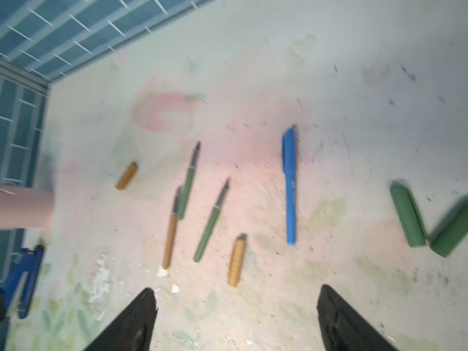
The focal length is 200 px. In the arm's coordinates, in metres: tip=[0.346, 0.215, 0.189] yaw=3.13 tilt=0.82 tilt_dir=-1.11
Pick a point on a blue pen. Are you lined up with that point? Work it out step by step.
Blue pen: at (288, 140)
Spot straight below the gripper: (293, 259)
Gap right in the image ≈ 0.004 m
Gap up in the image ≈ 0.140 m
Image right, in the arm's axes = (cos(yaw), sin(yaw)) = (cos(3.13), sin(3.13)) = (-1.000, 0.012)
Image up, in the arm's axes = (-sin(yaw), cos(yaw)) = (-0.012, -1.000)
Move = gap right · image right + gap up · image up = 0.004 · (-1.000, 0.012) + 0.140 · (-0.012, -1.000) = (-0.006, -0.140) m
New position = tip + move = (0.346, 0.215) + (-0.006, -0.140) = (0.340, 0.075) m
Length of the move = √((-0.006)² + (-0.140)²) = 0.140 m
Lined up (within 0.02 m)? 0.140 ≥ 0.02, so no
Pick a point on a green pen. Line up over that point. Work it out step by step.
Green pen: at (216, 211)
Spot straight below the gripper: (293, 259)
Gap right in the image ≈ -0.106 m
Gap up in the image ≈ 0.058 m
Image right, in the arm's axes = (cos(yaw), sin(yaw)) = (cos(3.13), sin(3.13)) = (-1.000, 0.012)
Image up, in the arm's axes = (-sin(yaw), cos(yaw)) = (-0.012, -1.000)
Move = gap right · image right + gap up · image up = -0.106 · (-1.000, 0.012) + 0.058 · (-0.012, -1.000) = (0.105, -0.059) m
New position = tip + move = (0.346, 0.215) + (0.105, -0.059) = (0.451, 0.156) m
Length of the move = √(0.105² + (-0.059)²) = 0.120 m
Lined up before the move (within 0.02 m)? 0.120 ≥ 0.02, so no
